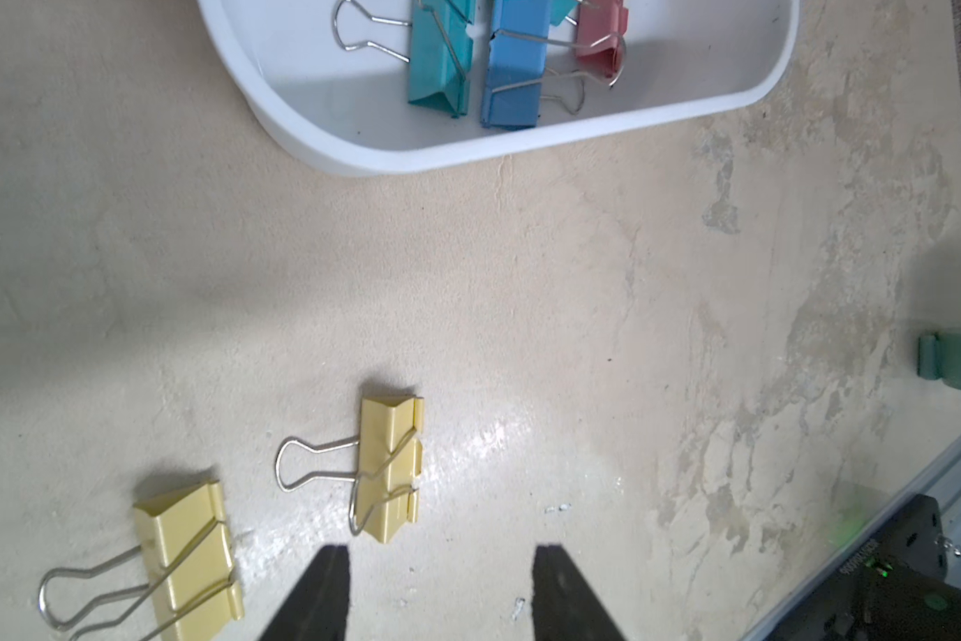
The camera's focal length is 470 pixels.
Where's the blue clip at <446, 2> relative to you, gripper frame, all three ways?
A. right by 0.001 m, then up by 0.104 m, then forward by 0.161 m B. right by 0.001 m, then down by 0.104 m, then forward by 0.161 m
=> A. right by 0.001 m, then up by 0.104 m, then forward by 0.161 m
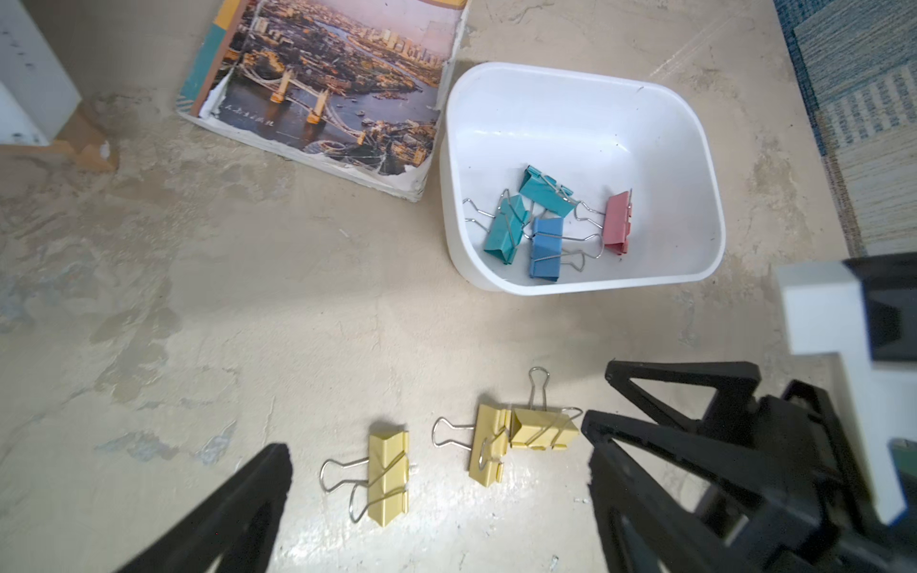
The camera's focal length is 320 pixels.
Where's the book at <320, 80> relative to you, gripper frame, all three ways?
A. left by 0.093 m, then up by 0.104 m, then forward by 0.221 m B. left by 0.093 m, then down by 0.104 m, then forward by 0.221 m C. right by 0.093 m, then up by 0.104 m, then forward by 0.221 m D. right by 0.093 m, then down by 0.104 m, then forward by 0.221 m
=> A. left by 0.093 m, then up by 0.104 m, then forward by 0.221 m
